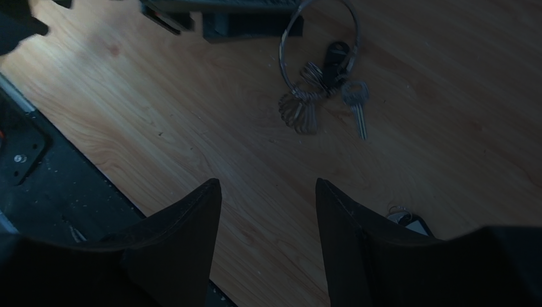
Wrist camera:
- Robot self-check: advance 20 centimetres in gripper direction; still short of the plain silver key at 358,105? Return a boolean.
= False
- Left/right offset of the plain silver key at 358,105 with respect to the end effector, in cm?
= right by 8.7
